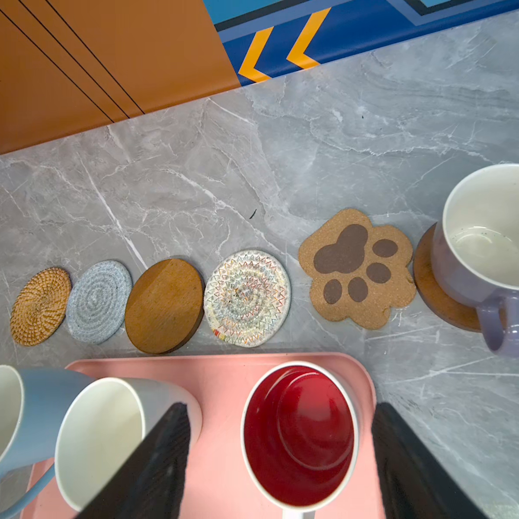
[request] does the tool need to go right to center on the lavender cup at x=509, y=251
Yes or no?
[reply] Yes
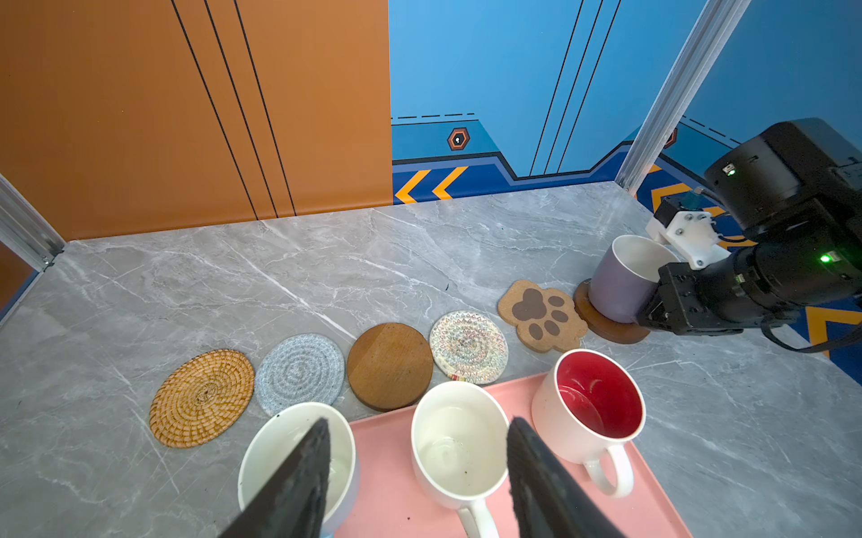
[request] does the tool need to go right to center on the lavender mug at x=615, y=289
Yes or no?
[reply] Yes
